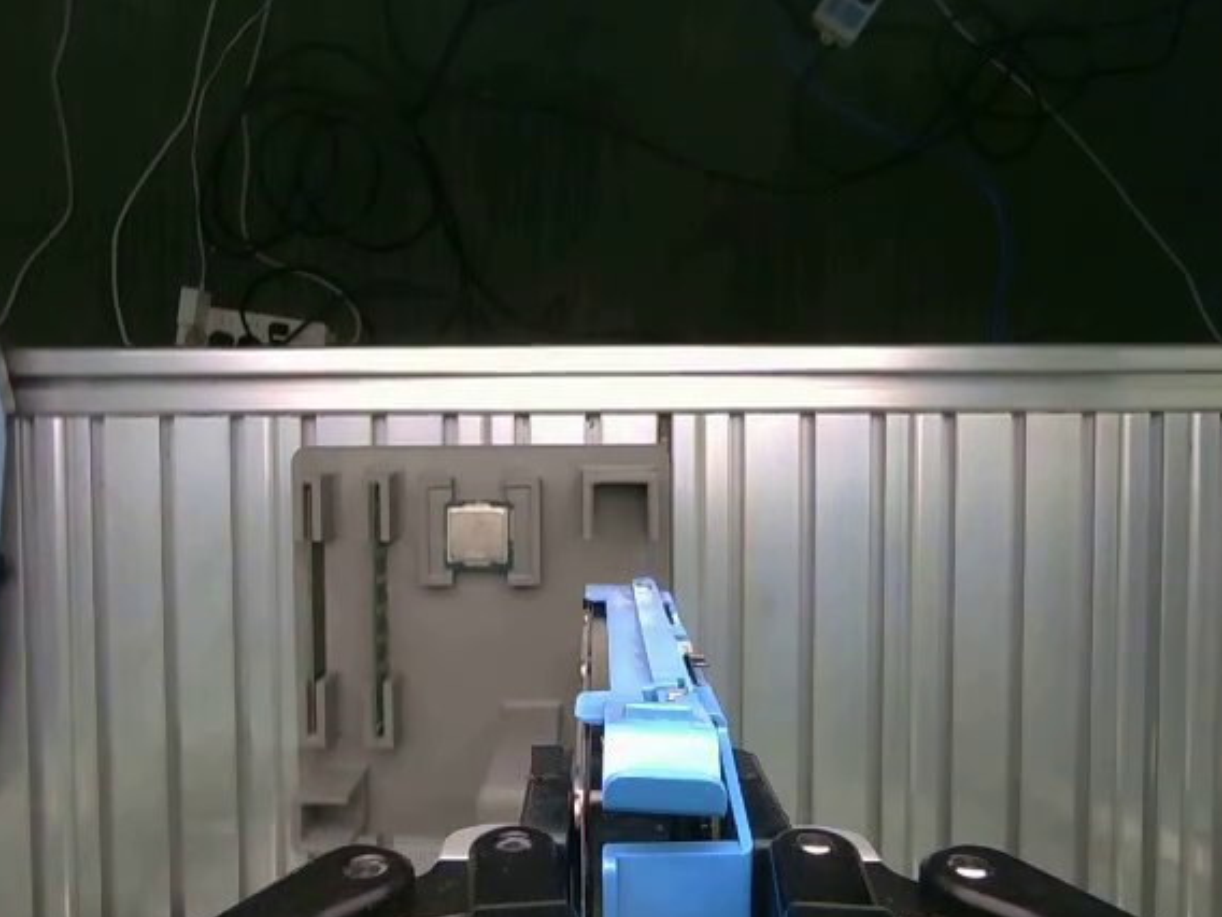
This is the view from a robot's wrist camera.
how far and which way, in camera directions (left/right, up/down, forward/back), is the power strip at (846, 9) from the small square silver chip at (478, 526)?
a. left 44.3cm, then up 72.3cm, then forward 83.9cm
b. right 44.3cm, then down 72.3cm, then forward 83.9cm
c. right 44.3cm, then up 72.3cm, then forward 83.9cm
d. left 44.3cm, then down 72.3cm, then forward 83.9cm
c.
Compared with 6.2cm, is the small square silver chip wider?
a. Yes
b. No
b.
